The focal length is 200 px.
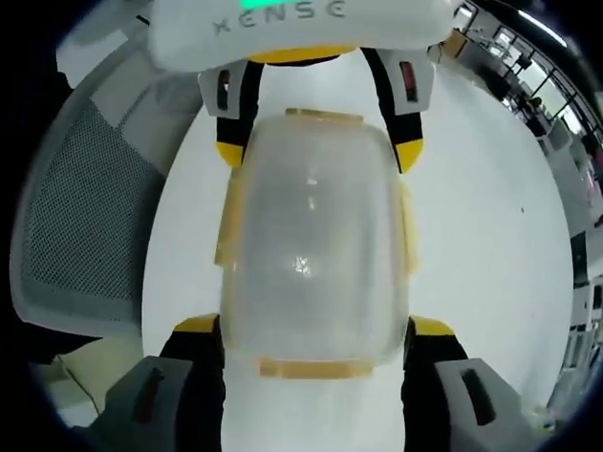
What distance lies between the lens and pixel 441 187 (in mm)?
210

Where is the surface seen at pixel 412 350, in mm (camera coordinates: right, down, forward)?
(50, 57, 69)

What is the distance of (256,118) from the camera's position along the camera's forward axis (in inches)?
9.01

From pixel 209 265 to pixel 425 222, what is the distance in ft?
0.751

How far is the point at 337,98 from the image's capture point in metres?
0.248

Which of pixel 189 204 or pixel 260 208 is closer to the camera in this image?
pixel 260 208

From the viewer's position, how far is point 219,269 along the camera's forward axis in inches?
6.82

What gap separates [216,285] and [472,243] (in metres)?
0.299

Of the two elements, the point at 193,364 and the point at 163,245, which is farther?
the point at 163,245

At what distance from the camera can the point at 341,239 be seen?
0.157m

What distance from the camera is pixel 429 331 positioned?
0.248 ft

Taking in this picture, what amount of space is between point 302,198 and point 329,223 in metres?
0.030

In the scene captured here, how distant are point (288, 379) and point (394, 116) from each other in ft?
0.718

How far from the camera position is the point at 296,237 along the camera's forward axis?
158 mm

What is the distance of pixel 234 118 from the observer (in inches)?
4.30

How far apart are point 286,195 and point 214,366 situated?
0.439 ft

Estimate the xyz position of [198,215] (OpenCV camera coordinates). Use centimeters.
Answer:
(-10.6, -1.1, 18.8)

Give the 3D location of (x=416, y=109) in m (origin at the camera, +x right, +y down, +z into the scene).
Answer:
(0.064, -0.067, 0.087)

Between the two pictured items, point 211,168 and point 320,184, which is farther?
point 211,168

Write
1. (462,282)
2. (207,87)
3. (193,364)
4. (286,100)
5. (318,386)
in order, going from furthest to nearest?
(286,100) > (462,282) > (318,386) > (207,87) > (193,364)

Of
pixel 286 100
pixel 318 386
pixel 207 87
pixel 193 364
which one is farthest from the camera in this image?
pixel 286 100

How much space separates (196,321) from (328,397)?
5.75 inches

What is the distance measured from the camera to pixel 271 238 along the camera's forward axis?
158mm
